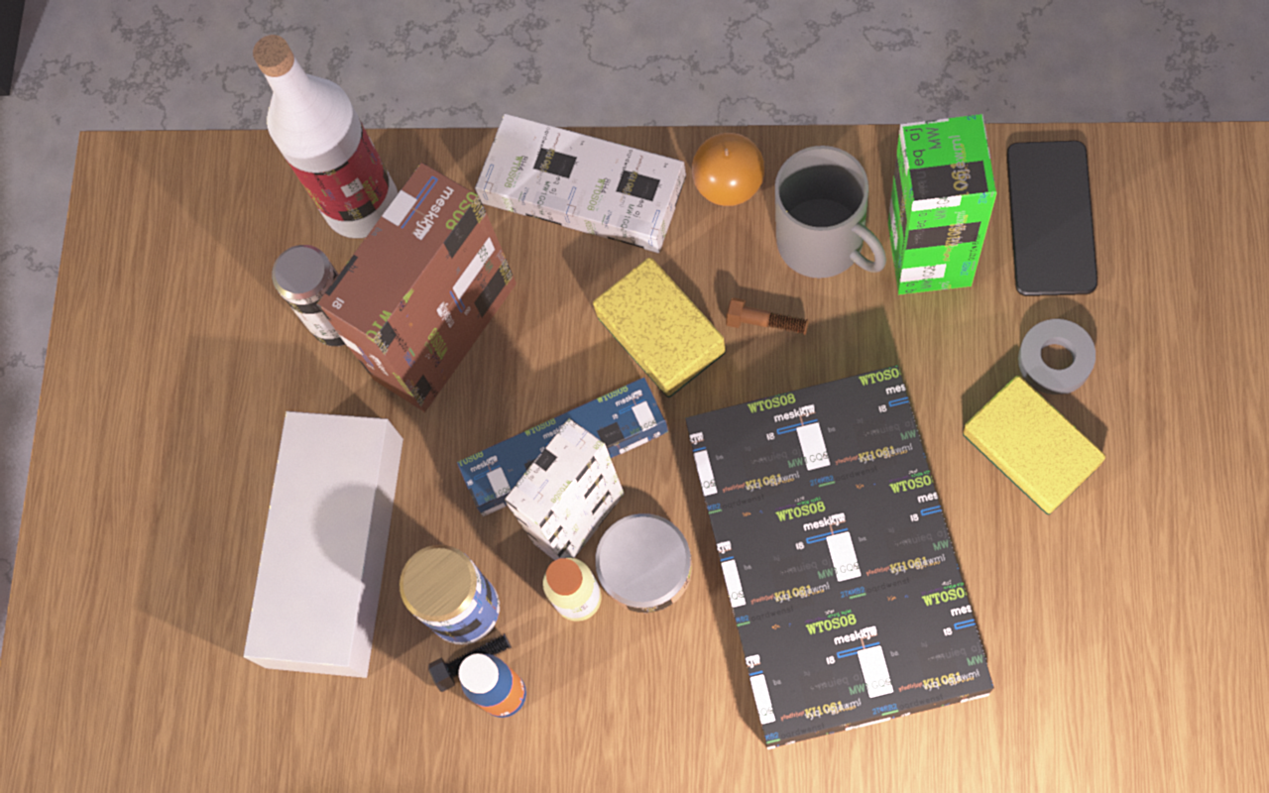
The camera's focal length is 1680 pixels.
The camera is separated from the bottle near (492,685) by 1.4 m.
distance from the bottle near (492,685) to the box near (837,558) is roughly 0.3 m
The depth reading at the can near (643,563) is 1.5 m.
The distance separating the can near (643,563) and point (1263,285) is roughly 0.6 m.
